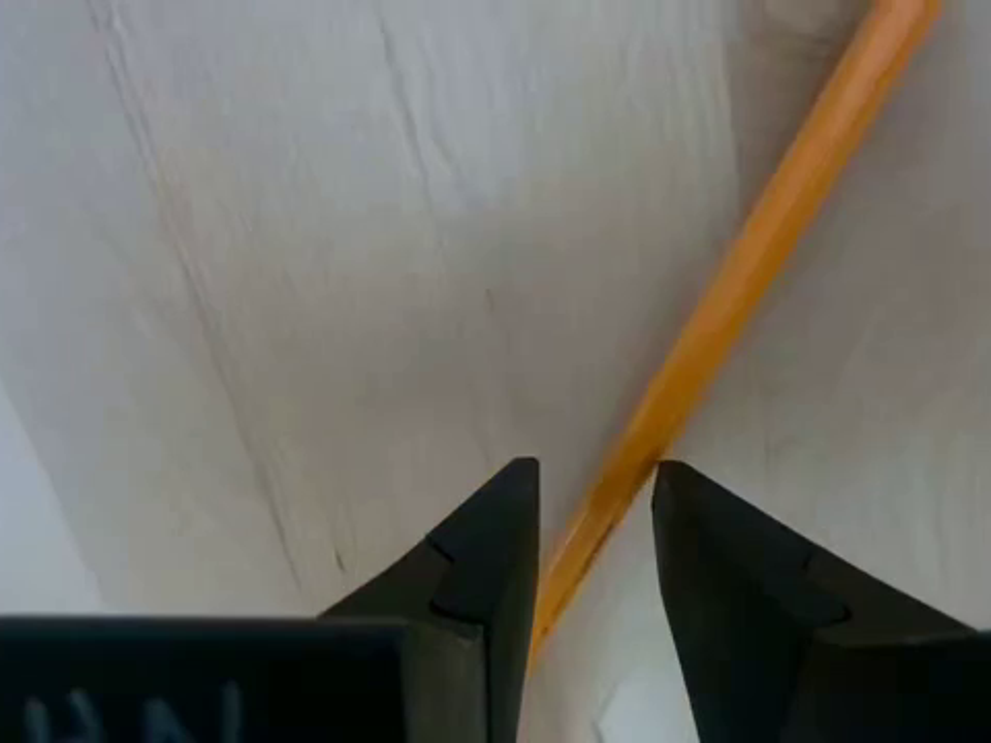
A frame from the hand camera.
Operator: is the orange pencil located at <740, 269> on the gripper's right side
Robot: Yep
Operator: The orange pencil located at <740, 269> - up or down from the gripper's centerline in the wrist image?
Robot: Up
